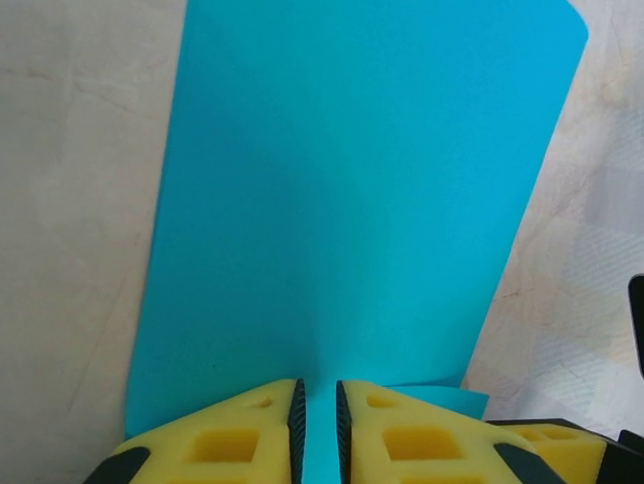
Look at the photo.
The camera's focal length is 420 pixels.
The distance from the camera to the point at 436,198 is 10.8 centimetres.
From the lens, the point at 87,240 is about 5.9 centimetres away.
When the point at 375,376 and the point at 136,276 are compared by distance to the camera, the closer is the point at 136,276.
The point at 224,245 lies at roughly 7.3 centimetres from the camera.
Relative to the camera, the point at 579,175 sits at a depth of 16.7 centimetres.
